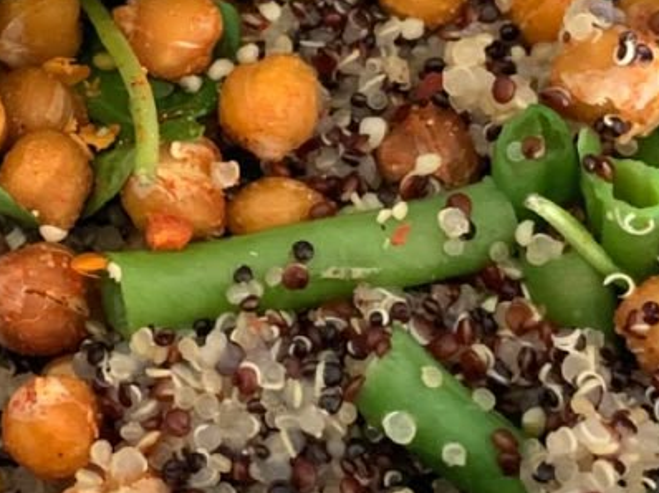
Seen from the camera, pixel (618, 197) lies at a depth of 25.3 centimetres.
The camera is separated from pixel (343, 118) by 27.0 centimetres.
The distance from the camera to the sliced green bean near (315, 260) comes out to 25.6 centimetres.
